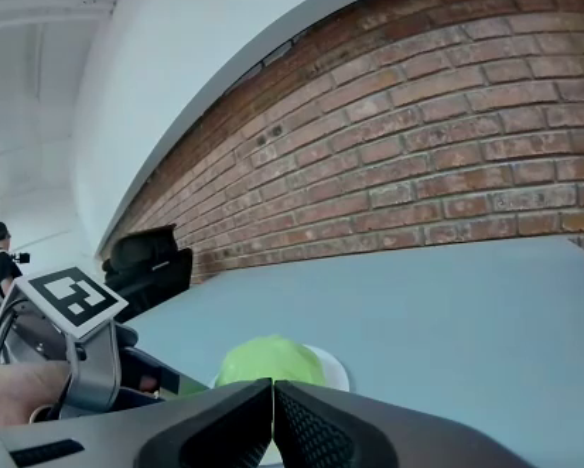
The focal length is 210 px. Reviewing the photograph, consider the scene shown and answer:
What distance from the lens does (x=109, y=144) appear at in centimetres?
116.8

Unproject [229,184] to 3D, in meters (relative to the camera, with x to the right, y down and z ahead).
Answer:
(-0.242, -0.200, 0.827)

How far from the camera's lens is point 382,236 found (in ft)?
1.827

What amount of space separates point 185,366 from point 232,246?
2.176 ft

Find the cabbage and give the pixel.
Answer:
(263, 362)

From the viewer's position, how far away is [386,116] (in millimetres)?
488

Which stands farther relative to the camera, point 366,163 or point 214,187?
point 214,187

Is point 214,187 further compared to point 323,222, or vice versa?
point 214,187

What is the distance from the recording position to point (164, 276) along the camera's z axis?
2.711 ft

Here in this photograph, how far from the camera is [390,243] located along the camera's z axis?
547 mm

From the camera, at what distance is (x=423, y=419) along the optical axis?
53mm

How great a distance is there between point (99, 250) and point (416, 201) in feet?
12.420

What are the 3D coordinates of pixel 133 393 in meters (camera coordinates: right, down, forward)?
(-0.097, 0.094, 0.086)

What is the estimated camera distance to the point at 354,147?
55.1cm

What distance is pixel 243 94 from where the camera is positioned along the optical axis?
0.687 meters

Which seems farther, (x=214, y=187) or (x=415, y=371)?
(x=214, y=187)

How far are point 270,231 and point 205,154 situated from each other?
45.0 cm

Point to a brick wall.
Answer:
(454,122)

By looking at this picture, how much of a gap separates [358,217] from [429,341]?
1.378ft
